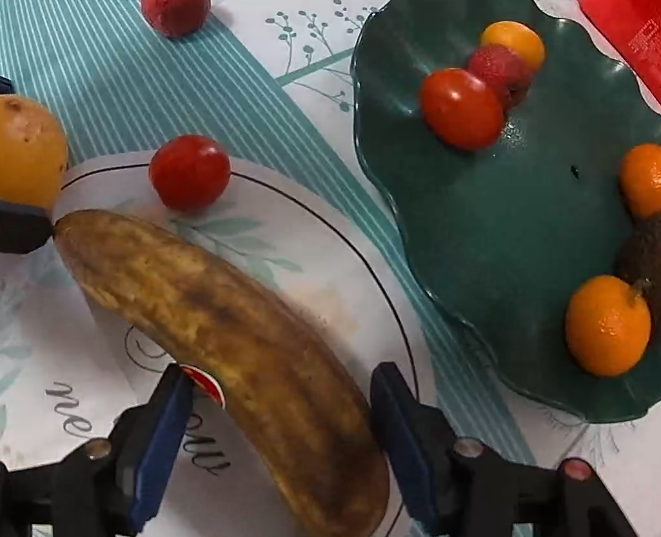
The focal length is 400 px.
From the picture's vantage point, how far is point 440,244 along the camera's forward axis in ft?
0.443

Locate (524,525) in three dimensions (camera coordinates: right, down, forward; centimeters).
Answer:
(8.6, 10.7, 12.6)

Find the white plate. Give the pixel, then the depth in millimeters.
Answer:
(86,351), 116 millimeters

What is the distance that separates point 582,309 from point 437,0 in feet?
0.545

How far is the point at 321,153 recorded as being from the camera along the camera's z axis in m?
0.153

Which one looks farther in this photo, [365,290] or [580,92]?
[580,92]

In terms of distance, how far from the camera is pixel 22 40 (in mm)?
147

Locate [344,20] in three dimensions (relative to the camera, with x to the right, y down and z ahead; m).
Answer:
(0.011, -0.132, 0.181)

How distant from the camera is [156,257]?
0.328ft

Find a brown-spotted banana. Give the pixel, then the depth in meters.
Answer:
(228,333), 0.096 meters

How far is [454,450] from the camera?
7.7cm

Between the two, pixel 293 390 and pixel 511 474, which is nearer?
pixel 511 474

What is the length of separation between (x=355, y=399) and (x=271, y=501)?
0.167 feet

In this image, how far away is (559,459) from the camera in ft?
0.446

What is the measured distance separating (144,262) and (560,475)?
11.8 cm

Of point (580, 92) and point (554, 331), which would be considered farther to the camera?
point (580, 92)

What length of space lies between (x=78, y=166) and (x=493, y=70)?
0.182 m

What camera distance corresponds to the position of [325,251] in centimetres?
14.2

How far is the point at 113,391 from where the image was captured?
0.114m

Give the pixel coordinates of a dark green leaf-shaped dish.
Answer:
[504,237]
